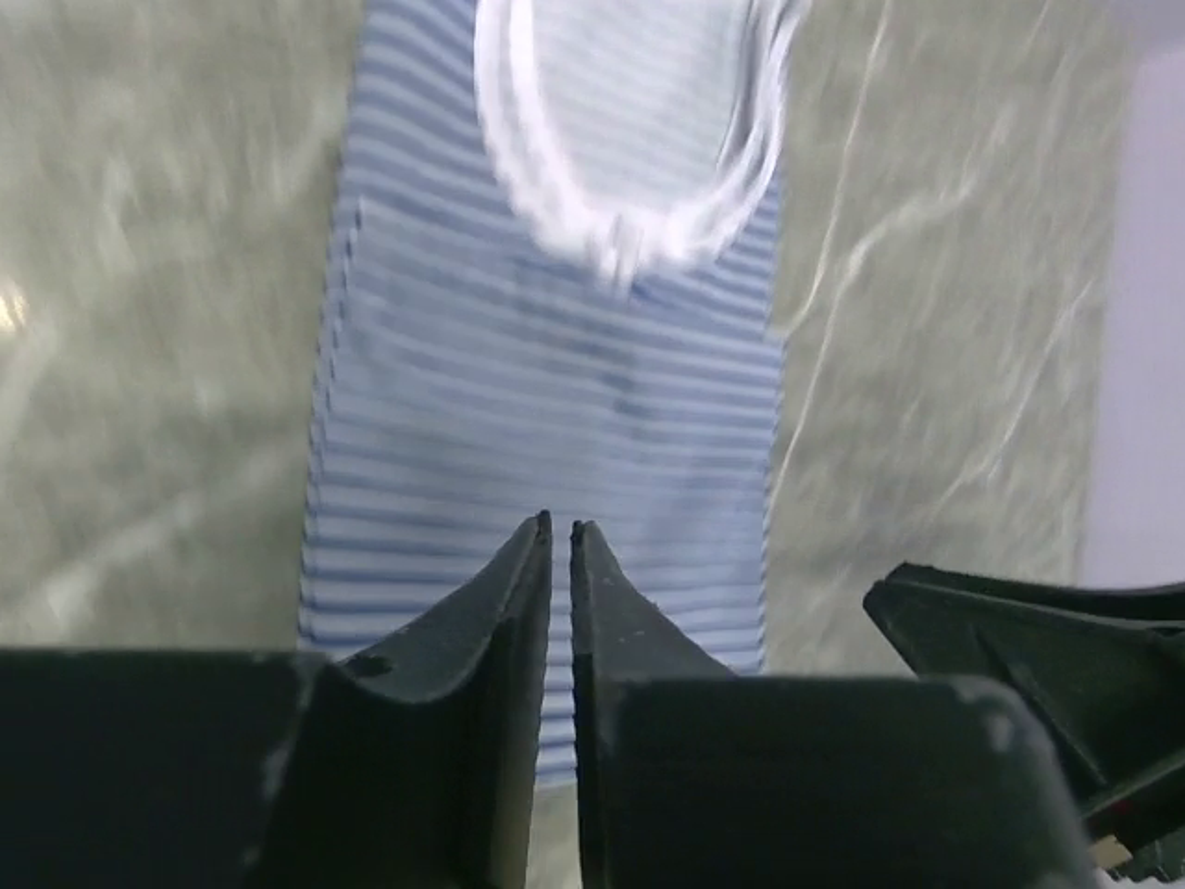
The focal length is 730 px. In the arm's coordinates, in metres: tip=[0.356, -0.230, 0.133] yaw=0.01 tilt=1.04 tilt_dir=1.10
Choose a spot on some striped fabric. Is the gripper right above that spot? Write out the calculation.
Striped fabric: at (495, 389)
Spot straight below the gripper: (355, 497)
Gap right in the picture ~ 0.051 m
Gap up in the picture ~ 0.038 m
Picture right, in the arm's axes = (cos(yaw), sin(yaw)) = (cos(0.01), sin(0.01)) = (1.000, 0.010)
Picture up, in the arm's axes = (-sin(yaw), cos(yaw)) = (-0.010, 1.000)
Move = gap right * picture right + gap up * picture up = 0.051 * (1.000, 0.010) + 0.038 * (-0.010, 1.000) = (0.051, 0.039) m
New position = tip + move = (0.356, -0.230) + (0.051, 0.039) = (0.407, -0.191) m
Distance to move = sqrt(0.051**2 + 0.039**2) = 0.064 m
Lined up (within 0.02 m)? 0.064 >= 0.02, so no
